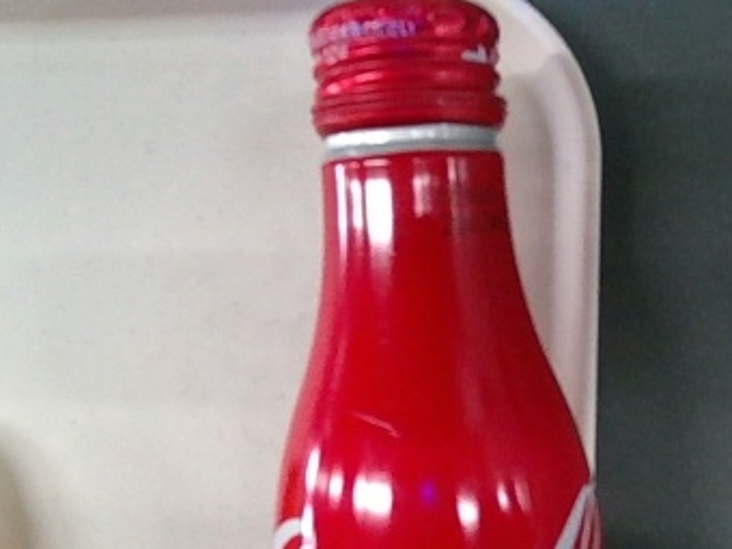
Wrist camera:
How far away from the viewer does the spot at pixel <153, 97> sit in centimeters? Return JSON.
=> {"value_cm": 18.8}
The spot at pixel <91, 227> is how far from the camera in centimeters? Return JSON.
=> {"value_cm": 19.3}
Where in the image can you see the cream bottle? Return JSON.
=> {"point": null}
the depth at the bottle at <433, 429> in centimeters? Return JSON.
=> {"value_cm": 10.9}
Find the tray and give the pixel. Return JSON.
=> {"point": [80, 235]}
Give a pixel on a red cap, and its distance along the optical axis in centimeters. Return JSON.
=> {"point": [405, 61], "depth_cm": 11.3}
